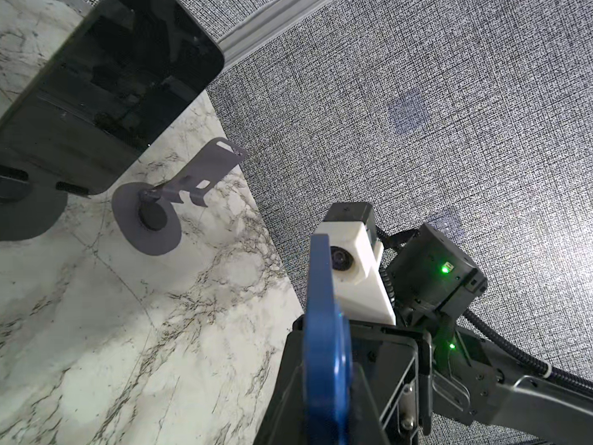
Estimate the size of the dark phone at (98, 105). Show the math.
Actual size ~ 14.6 cm
Opposite edges: (32, 181), (184, 9)
Size in the image = sqrt((184 - 32)**2 + (181 - 9)**2) = 230 px
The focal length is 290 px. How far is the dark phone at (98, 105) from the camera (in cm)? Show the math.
Distance from the camera = focal length * actual size / size in the image = 290 * 14.6 / 230 = 18.4 cm
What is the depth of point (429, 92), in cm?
56.4
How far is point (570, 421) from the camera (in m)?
0.24
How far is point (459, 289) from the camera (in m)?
0.24
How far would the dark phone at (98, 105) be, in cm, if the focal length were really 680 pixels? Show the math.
Distance from the camera = focal length * actual size / size in the image = 680 * 14.6 / 230 = 43.2 cm
